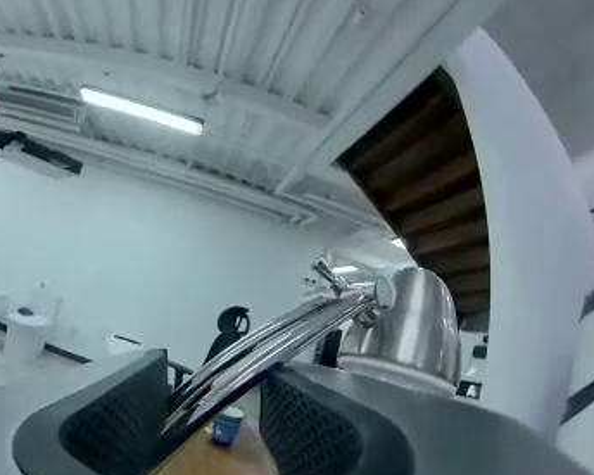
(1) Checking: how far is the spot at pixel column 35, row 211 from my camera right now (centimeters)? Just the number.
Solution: 194
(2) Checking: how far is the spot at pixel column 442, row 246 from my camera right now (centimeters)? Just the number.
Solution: 223
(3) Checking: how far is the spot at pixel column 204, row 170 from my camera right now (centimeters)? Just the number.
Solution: 293
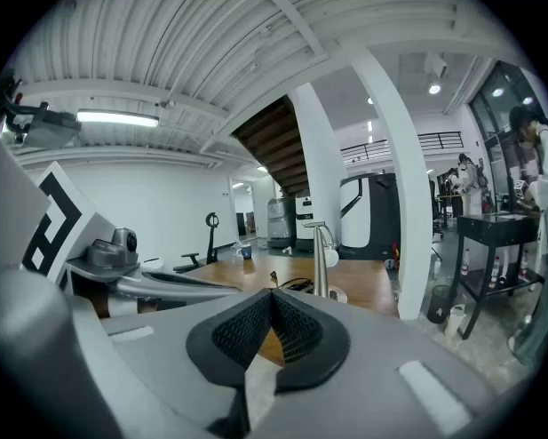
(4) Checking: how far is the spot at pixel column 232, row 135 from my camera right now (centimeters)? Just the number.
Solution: 212
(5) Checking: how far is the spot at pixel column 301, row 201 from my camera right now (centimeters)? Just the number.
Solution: 209
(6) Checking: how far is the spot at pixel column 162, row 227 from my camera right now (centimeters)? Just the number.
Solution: 213
